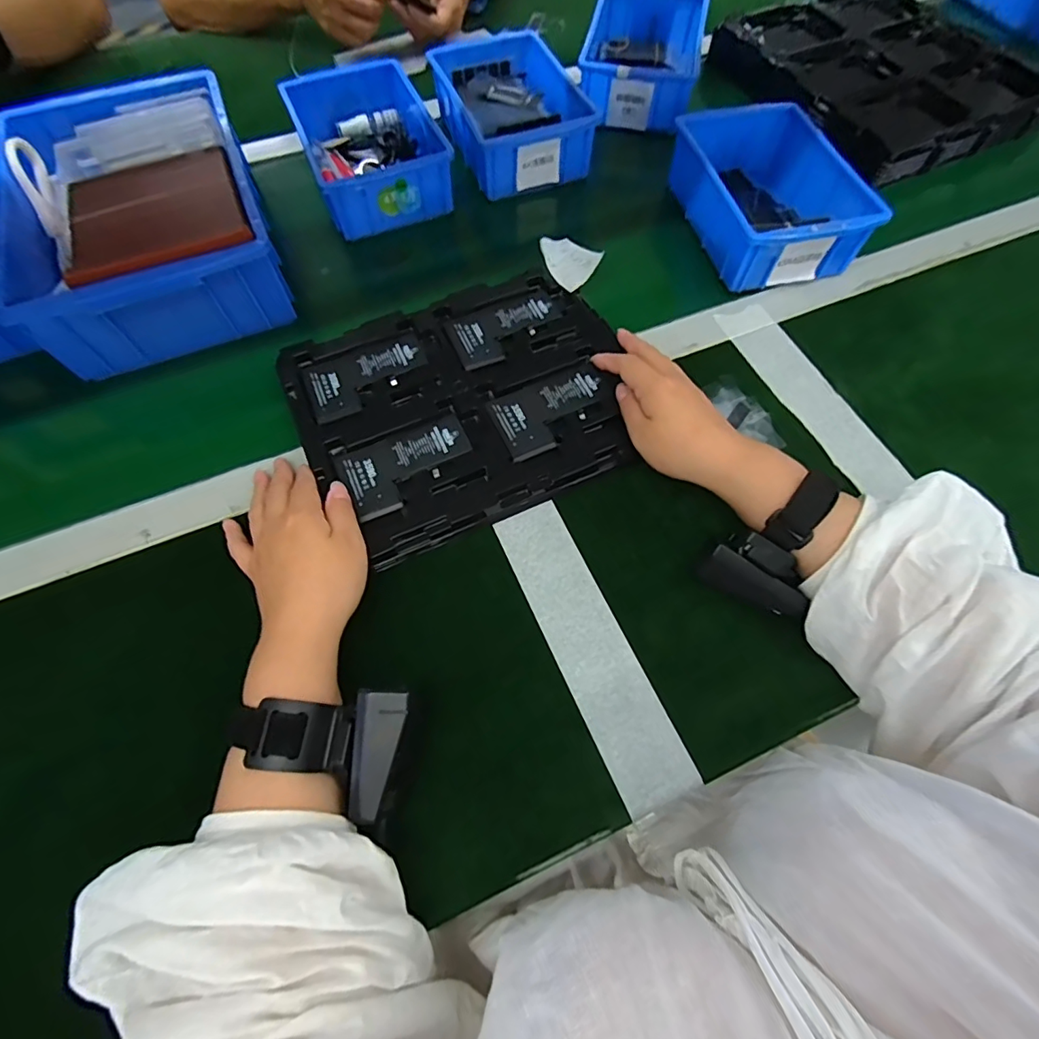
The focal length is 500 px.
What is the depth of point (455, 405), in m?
0.399
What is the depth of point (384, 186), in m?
0.504
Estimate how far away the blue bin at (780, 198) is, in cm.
48.4
